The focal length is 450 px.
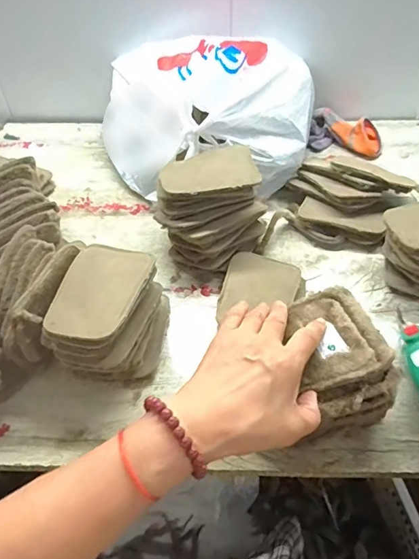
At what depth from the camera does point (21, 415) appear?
0.469 meters

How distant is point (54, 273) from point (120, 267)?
0.068 meters

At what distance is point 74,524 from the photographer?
0.275 m

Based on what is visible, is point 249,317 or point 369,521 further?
point 369,521

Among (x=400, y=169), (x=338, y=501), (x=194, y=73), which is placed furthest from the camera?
(x=338, y=501)

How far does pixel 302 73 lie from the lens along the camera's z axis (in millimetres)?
653

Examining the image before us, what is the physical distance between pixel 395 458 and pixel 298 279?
21.6 cm

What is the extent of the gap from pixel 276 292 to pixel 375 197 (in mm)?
203

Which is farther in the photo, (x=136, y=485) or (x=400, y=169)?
(x=400, y=169)

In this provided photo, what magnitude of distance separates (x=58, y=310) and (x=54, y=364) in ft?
0.278

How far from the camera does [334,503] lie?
0.897 m

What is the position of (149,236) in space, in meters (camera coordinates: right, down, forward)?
(-0.084, -0.061, 0.635)

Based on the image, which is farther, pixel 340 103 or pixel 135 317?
pixel 340 103

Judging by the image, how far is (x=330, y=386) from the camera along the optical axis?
0.372 metres

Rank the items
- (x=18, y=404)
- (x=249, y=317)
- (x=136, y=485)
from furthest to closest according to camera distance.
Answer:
1. (x=18, y=404)
2. (x=249, y=317)
3. (x=136, y=485)

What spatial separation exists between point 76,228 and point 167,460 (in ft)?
1.433

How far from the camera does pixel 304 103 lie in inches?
25.73

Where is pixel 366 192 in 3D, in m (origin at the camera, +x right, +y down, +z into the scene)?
(0.211, -0.116, 0.606)

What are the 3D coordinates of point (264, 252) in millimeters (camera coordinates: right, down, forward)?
(75, -36, 609)

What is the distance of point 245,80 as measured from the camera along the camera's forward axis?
0.622 m

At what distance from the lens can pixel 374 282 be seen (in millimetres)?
574

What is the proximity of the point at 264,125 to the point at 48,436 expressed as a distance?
0.471m

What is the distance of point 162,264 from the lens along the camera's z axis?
23.16 inches
